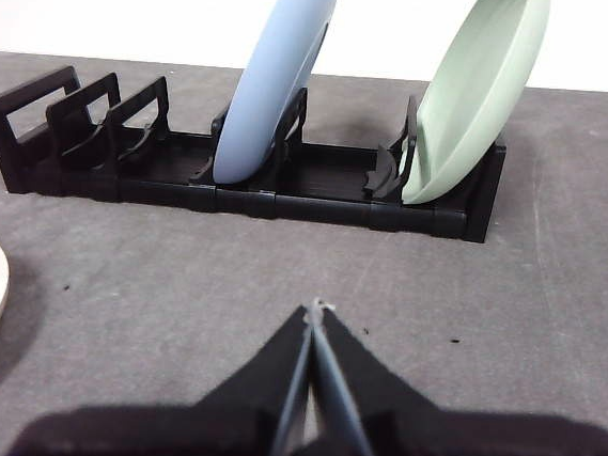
1. depth of the spot at (340,140)
53.1 cm
2. Give the depth of the spot at (60,46) relative to the camera.
77.8 cm
3. Roughly how far is the spot at (225,304) from the spot at (284,99) in the actual scene?
14.5 cm
4. Please report the distance between the lens and the spot at (284,99).
33.4 cm
5. Do you think the spot at (131,222) or the spot at (225,304) is closer to the camera?
The spot at (225,304)
6. So how far away from us is the spot at (181,309) in this picture?
30.6 cm
